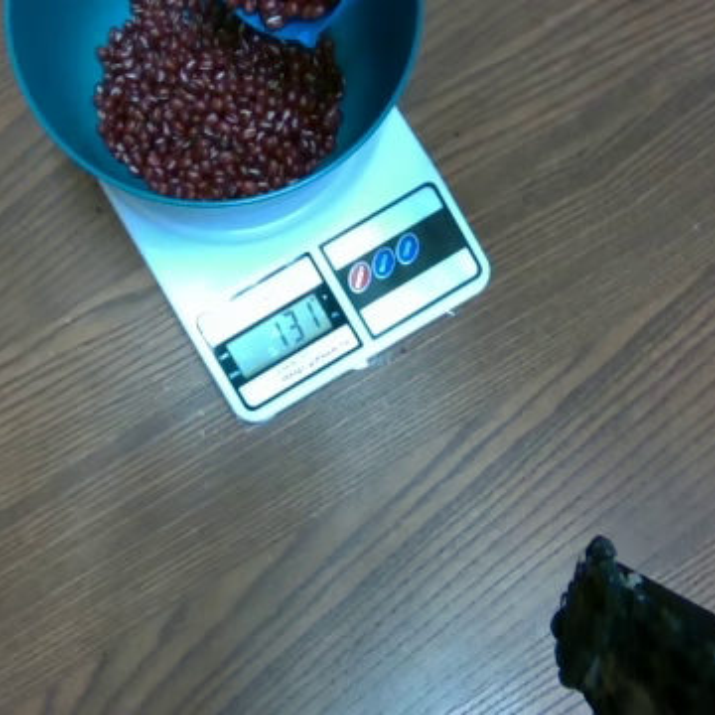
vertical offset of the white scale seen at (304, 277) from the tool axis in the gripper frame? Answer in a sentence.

The TCP, moving up or down in the gripper's own frame to center on the white scale seen at (304, 277), needs to go 36 mm down.

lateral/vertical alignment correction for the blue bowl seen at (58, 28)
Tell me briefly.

Approximately 95 mm to the left and 79 mm up.

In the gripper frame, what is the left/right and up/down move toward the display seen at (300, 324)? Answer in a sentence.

To center the display seen at (300, 324) on the tool axis, the gripper moves 16 mm to the right and 58 mm down.

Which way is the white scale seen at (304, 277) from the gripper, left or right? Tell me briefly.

Right!

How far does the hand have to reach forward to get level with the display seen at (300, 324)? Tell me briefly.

Approx. 235 mm.

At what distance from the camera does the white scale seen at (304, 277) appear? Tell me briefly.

Approximately 331 mm.

